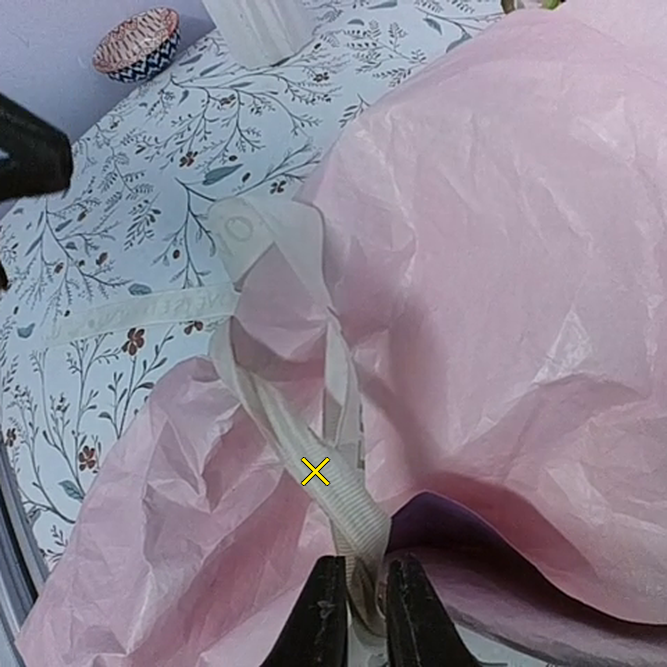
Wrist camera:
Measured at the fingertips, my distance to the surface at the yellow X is 2.5 cm.
